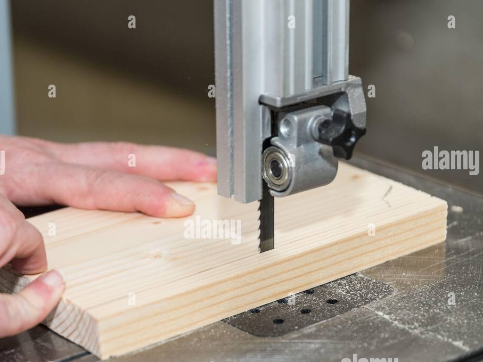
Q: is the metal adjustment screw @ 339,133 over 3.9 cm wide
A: no
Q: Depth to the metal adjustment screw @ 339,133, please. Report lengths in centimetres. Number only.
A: 87
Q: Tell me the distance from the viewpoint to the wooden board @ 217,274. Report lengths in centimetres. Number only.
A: 93
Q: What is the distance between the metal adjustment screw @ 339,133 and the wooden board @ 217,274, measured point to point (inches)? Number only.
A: 5
